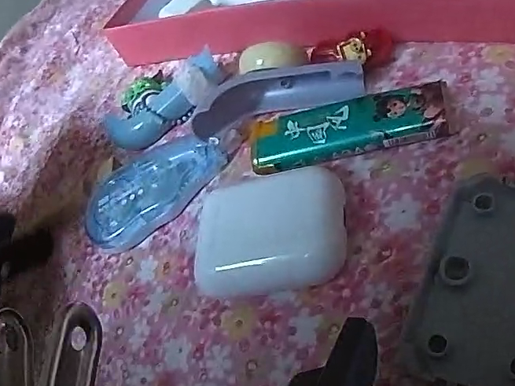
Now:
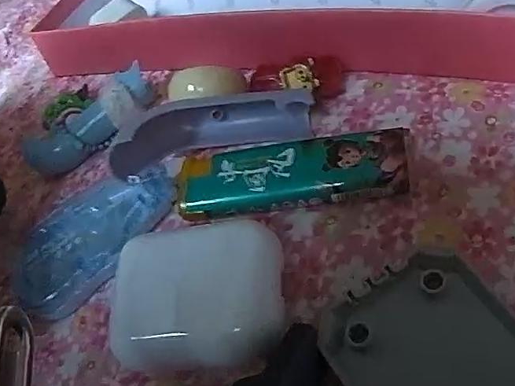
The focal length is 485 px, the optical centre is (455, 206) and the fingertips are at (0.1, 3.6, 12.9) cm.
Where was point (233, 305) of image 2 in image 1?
[303, 239]
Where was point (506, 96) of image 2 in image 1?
out of view
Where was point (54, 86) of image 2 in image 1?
[129, 74]
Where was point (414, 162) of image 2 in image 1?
[455, 112]
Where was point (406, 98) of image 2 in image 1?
[449, 62]
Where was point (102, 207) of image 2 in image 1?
[163, 166]
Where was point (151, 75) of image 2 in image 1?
[221, 58]
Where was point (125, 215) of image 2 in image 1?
[182, 171]
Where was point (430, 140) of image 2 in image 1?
[470, 96]
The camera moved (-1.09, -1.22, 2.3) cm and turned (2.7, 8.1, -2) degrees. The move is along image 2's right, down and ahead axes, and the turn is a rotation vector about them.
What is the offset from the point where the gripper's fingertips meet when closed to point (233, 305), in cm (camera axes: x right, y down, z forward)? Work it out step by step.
Match in image 1: (303, 239)
Lens distortion: too large to triangulate
Depth ≈ 11.3 cm
Right of the camera ≈ -5.7 cm
Down from the camera ≈ 2.6 cm
Offset = (right, down, depth) - fingertips = (-5.7, 2.6, 11.3) - (0.1, 3.6, 12.9) = (-5.8, -1.0, -1.6) cm
Would the fingertips close on that exact spot? no
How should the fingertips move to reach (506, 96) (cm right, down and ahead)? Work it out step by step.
Match in image 1: out of view, so can't triangulate
Depth ≈ 17.5 cm
Right of the camera = (x - centre x) × depth / focal length = (506 - 455) × 17.5 / 485 = 1.8 cm
Down from the camera = (y - centre y) × depth / focal length = (96 - 206) × 17.5 / 485 = -4.0 cm
Offset = (right, down, depth) - fingertips = (1.8, -4.0, 17.5) - (0.1, 3.6, 12.9) = (1.7, -7.6, 4.6) cm
Would the fingertips close on that exact spot? no
